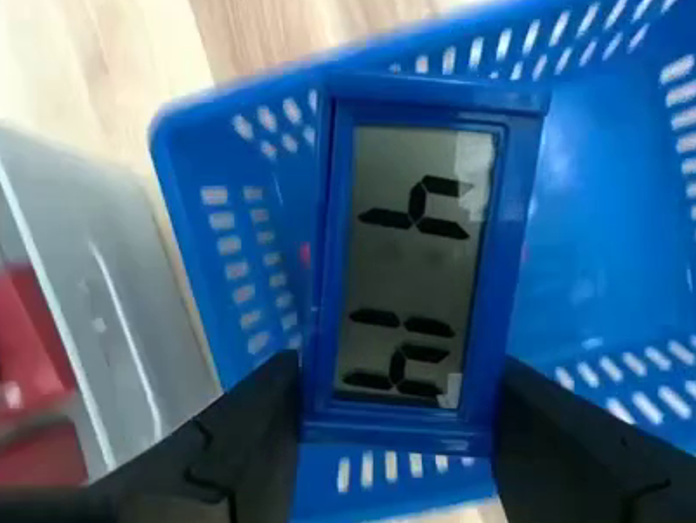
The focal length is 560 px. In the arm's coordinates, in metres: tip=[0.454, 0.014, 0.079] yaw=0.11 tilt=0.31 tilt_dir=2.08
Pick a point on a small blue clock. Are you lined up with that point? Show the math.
Small blue clock: pixel (417, 277)
Where the gripper would land: (393, 376)
Gap right in the picture: about 0.004 m
Gap up in the picture: about 0.021 m
Picture right, in the arm's axes = (cos(yaw), sin(yaw)) = (cos(0.11), sin(0.11)) = (0.994, 0.110)
Picture up, in the arm's axes = (-sin(yaw), cos(yaw)) = (-0.110, 0.994)
Move = gap right * picture right + gap up * picture up = 0.004 * (0.994, 0.110) + 0.021 * (-0.110, 0.994) = (0.002, 0.021) m
Target = tip + move = (0.454, 0.014) + (0.002, 0.021) = (0.456, 0.035) m
Length of the move = sqrt(0.002^2 + 0.021^2) = 0.021 m
Lined up (within 0.02 m)? 0.021 >= 0.02, so no
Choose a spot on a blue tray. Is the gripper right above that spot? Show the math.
Blue tray: pixel (686, 225)
Where the gripper would land: (393, 376)
Gap right in the picture: about 0.089 m
Gap up in the picture: about 0.030 m
Picture right, in the arm's axes = (cos(yaw), sin(yaw)) = (cos(0.11), sin(0.11)) = (0.994, 0.110)
Picture up, in the arm's axes = (-sin(yaw), cos(yaw)) = (-0.110, 0.994)
Move = gap right * picture right + gap up * picture up = 0.089 * (0.994, 0.110) + 0.030 * (-0.110, 0.994) = (0.085, 0.040) m
Target = tip + move = (0.454, 0.014) + (0.085, 0.040) = (0.539, 0.054) m
Length of the move = sqrt(0.085^2 + 0.040^2) = 0.094 m
Lined up (within 0.02 m)? 0.094 >= 0.02, so no
